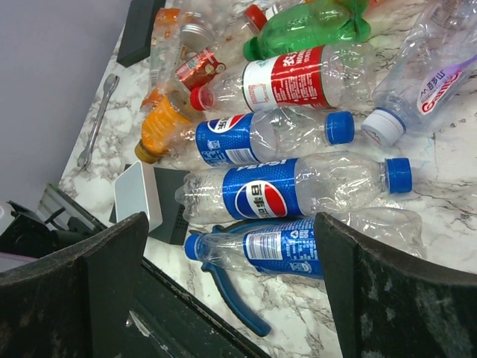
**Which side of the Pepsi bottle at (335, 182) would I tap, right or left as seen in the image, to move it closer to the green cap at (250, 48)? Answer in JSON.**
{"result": "right"}

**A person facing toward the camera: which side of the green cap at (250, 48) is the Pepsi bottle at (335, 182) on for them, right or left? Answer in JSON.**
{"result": "left"}

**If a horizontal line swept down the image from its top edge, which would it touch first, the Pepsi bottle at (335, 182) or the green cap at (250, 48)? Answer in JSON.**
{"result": "the green cap"}

